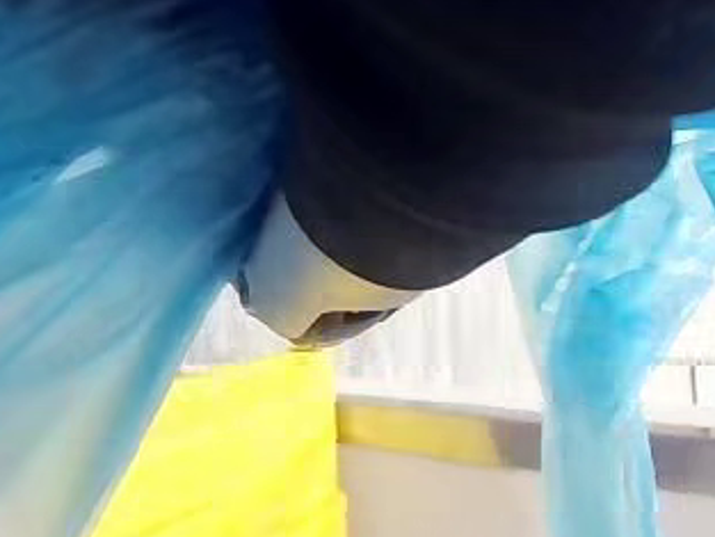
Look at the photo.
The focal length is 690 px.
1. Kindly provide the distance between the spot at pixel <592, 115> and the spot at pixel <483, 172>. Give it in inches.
0.5 in.
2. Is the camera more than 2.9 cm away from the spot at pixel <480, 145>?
Yes.
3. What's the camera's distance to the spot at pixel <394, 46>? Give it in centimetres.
6.1 cm.
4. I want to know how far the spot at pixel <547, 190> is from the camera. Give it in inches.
3.0 in.
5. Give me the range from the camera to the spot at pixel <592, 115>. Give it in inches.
2.5 in.
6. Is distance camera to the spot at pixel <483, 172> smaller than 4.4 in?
Yes.
